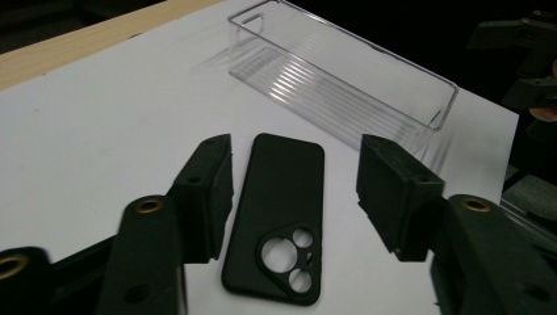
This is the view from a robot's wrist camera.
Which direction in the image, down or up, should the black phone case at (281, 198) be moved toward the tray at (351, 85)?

up

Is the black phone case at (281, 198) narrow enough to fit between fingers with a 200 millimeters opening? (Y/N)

Y

